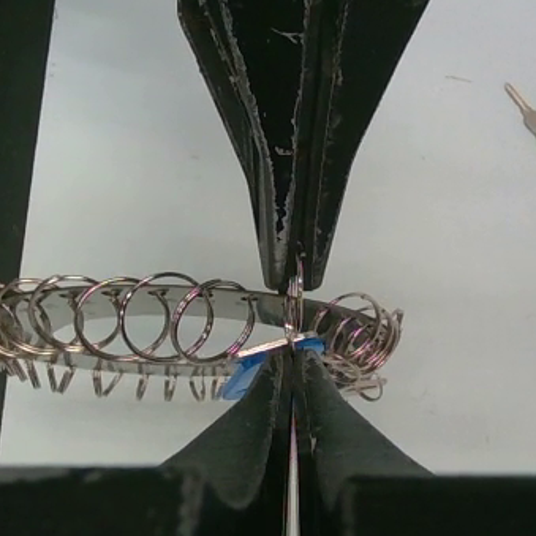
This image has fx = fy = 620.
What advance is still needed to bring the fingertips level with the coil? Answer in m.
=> ~0.023 m.
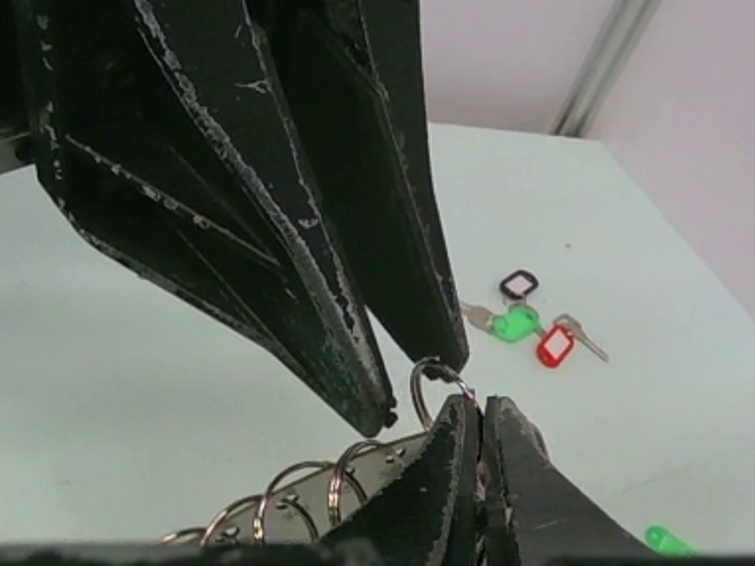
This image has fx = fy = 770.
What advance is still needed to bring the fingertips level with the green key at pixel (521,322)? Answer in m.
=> ~0.293 m.
